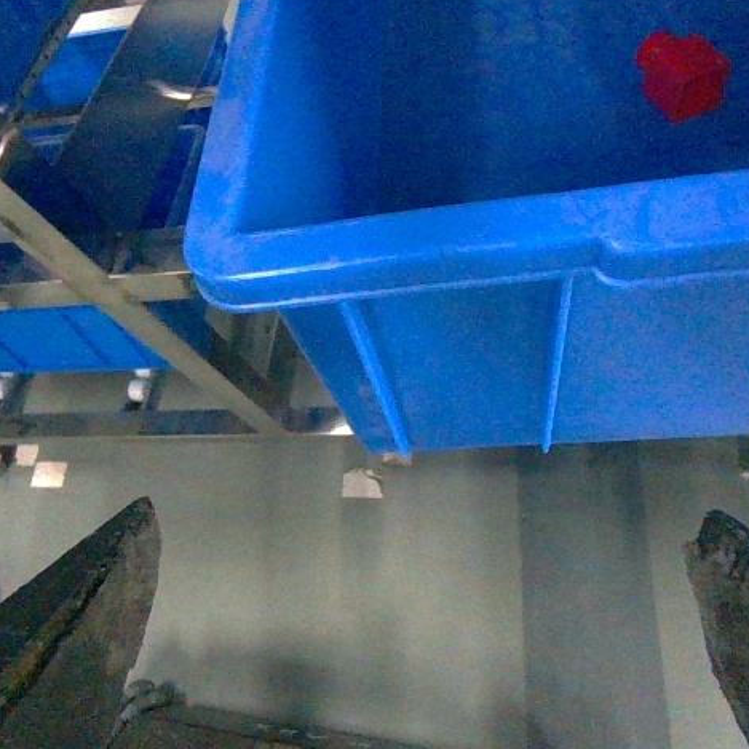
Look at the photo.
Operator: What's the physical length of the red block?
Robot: ~0.06 meters
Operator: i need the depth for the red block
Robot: ~0.39 meters
